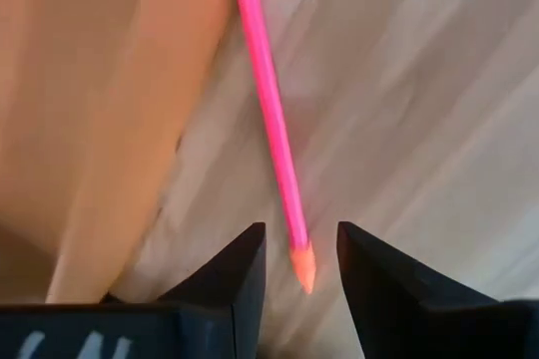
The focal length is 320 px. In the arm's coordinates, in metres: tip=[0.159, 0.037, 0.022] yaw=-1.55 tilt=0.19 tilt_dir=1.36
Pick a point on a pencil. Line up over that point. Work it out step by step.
Pencil: pixel (276, 150)
Where the gripper would land: (315, 196)
Error right in the image: about -0.016 m
Error up in the image: about 0.021 m
Image right, in the arm's axes = (cos(yaw), sin(yaw)) = (cos(-1.55), sin(-1.55)) = (0.021, -1.000)
Image up, in the arm's axes = (-sin(yaw), cos(yaw)) = (1.000, 0.021)
Move = error right * image right + error up * image up = -0.016 * (0.021, -1.000) + 0.021 * (1.000, 0.021) = (0.021, 0.016) m
Target = tip + move = (0.159, 0.037) + (0.021, 0.016) = (0.180, 0.053) m
Distance to move = sqrt(0.021^2 + 0.016^2) = 0.026 m
Lined up before the move (within 0.02 m)? 0.026 >= 0.02, so no
